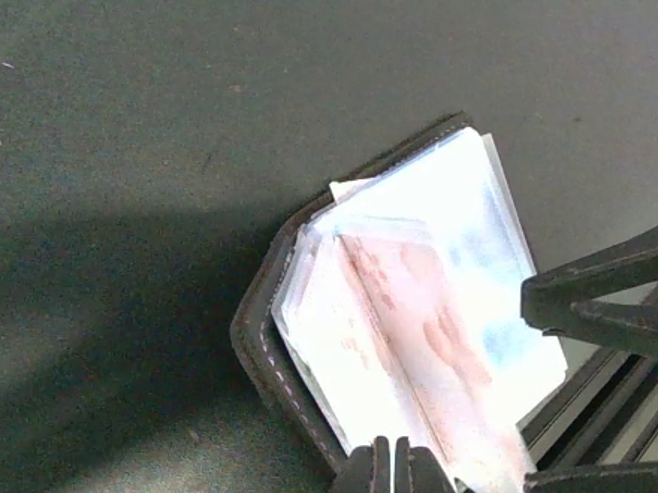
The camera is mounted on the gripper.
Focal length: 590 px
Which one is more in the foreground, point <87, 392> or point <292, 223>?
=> Point <87, 392>
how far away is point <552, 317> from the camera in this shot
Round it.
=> About 7 inches
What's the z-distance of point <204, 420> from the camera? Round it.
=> About 6 inches
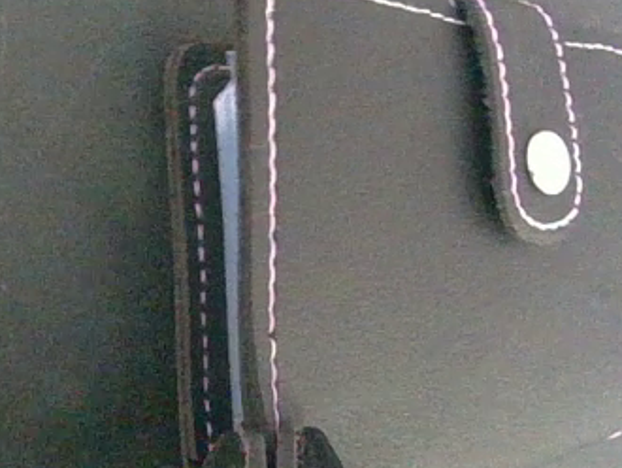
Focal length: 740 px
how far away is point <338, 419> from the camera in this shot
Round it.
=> About 4 inches
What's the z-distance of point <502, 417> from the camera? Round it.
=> About 5 inches
